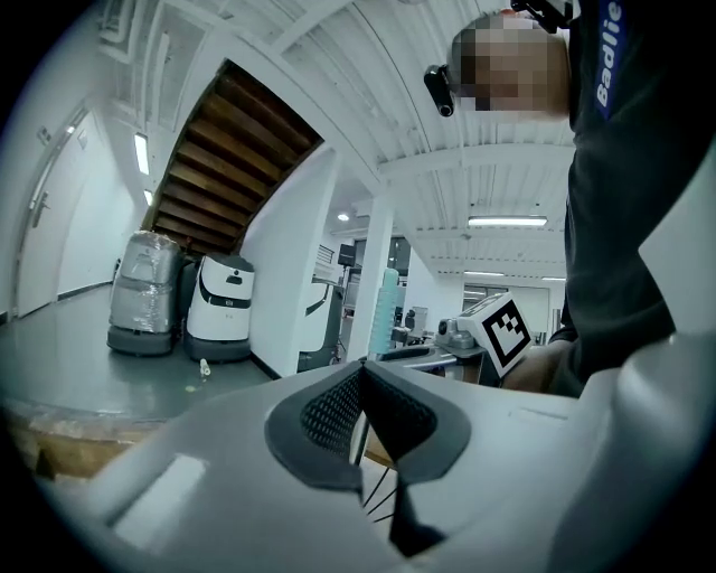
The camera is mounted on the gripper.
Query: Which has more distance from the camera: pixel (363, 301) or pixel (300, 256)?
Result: Pixel (363, 301)
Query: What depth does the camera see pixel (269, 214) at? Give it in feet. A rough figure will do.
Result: 7 feet
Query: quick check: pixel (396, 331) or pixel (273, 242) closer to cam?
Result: Pixel (273, 242)
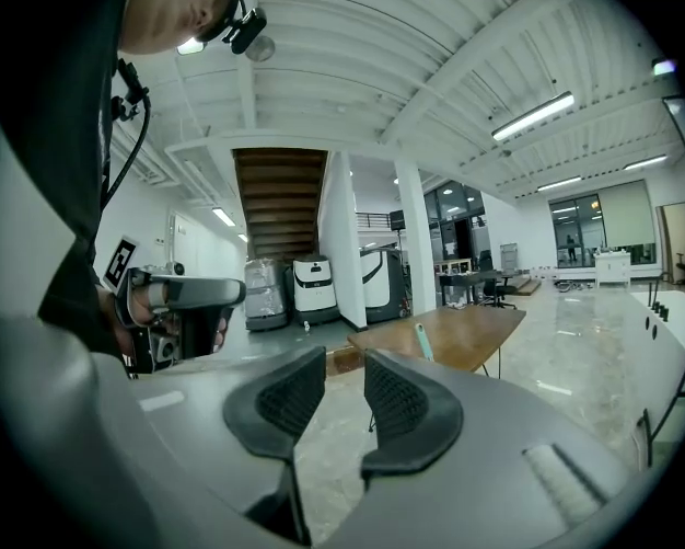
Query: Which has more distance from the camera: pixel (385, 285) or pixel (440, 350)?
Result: Pixel (385, 285)
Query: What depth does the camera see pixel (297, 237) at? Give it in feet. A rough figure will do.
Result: 10 feet
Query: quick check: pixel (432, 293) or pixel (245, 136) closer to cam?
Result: Pixel (245, 136)
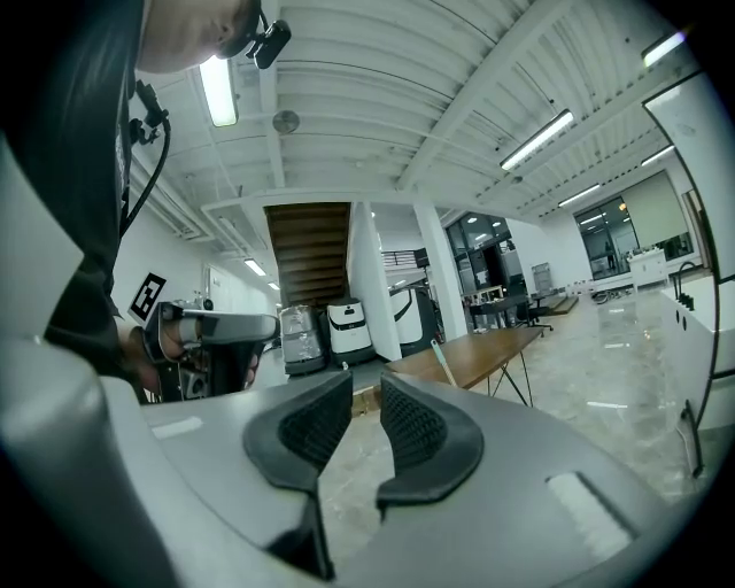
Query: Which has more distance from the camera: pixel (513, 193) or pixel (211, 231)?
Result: Pixel (513, 193)
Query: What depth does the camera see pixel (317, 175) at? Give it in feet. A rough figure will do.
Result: 6 feet
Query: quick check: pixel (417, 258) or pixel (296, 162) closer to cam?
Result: Pixel (296, 162)
